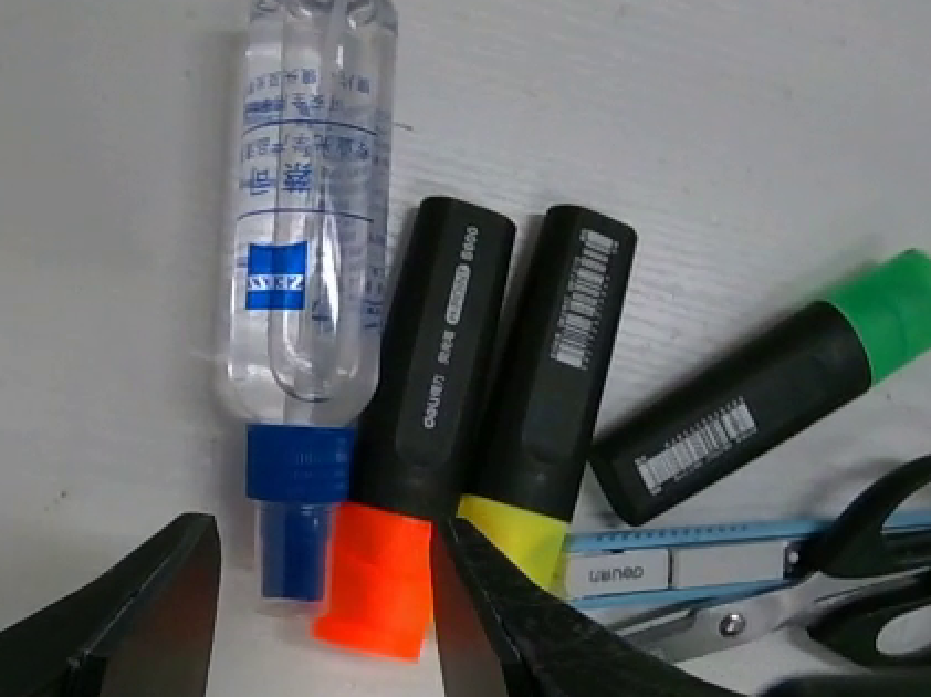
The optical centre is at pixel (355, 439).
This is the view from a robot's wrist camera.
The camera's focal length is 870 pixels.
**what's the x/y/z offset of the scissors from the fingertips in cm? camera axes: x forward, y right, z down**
(7.0, 13.6, 1.9)

